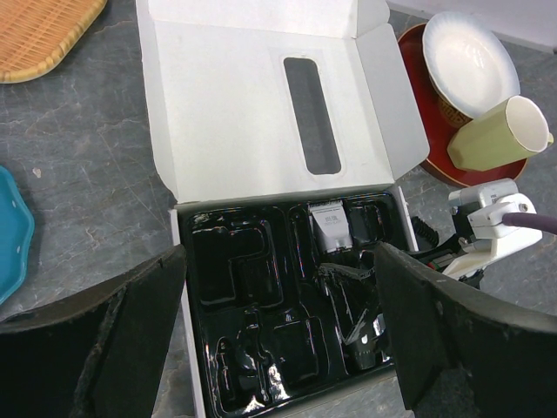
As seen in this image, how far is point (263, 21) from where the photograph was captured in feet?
1.328

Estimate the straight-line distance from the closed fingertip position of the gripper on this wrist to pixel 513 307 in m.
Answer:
0.089

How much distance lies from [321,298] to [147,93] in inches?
10.32

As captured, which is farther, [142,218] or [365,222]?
[365,222]

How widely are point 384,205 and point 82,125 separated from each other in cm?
35.3

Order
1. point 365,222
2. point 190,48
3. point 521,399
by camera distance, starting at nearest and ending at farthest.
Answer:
point 521,399 → point 190,48 → point 365,222

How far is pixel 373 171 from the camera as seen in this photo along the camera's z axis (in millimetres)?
411

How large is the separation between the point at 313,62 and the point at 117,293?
0.397 meters

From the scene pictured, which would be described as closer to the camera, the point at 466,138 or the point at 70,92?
the point at 70,92

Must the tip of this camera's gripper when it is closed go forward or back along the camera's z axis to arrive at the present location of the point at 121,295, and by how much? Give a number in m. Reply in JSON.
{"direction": "back", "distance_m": 0.059}

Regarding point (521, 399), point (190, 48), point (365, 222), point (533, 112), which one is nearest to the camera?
point (521, 399)

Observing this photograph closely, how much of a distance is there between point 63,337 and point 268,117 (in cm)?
33.7

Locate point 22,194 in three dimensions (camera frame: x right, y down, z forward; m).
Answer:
(-0.255, -0.015, 0.330)

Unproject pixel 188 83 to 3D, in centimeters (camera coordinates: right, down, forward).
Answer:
(-9.9, -13.2, 35.4)

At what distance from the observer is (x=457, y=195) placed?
21.3cm

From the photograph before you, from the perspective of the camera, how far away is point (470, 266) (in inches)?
8.87

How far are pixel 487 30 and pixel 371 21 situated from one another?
0.993 feet

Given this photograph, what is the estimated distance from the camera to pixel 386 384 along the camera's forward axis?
0.415 meters

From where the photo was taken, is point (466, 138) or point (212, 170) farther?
point (466, 138)

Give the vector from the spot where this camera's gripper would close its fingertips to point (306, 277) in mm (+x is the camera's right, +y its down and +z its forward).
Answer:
(26, 52, 211)

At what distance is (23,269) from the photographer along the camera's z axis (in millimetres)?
299

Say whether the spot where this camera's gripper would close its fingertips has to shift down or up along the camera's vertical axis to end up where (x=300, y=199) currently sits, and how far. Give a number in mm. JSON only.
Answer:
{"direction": "up", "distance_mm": 30}

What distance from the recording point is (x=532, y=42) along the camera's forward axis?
725 mm

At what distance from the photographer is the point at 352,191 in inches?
15.86

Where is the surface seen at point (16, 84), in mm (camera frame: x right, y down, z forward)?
(-277, -131, 351)

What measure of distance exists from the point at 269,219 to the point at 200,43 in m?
0.207

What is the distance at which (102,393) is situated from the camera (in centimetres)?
8.0
